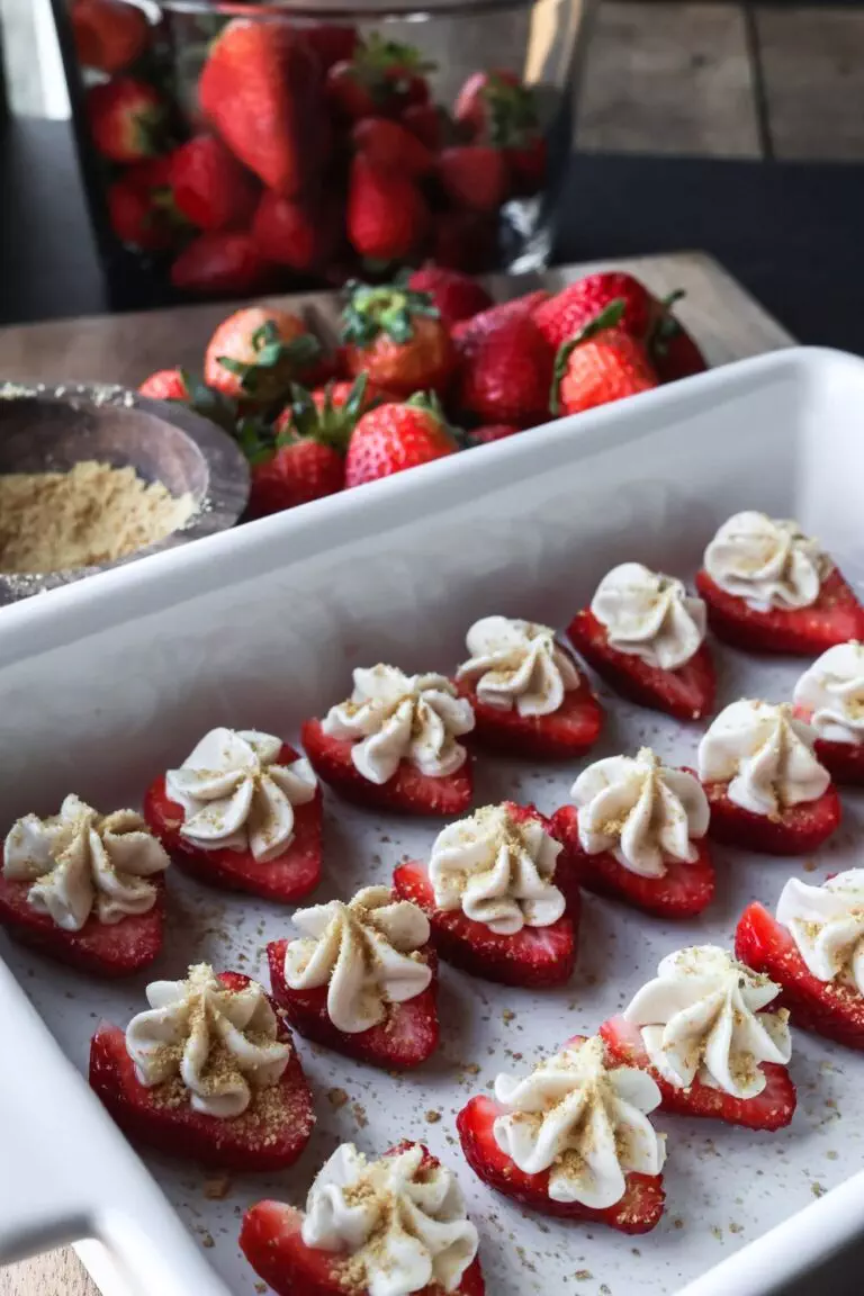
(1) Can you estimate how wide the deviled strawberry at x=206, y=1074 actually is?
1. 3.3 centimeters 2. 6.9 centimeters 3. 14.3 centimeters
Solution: 1
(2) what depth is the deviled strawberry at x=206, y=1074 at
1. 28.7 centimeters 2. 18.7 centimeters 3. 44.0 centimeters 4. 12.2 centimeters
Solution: 3
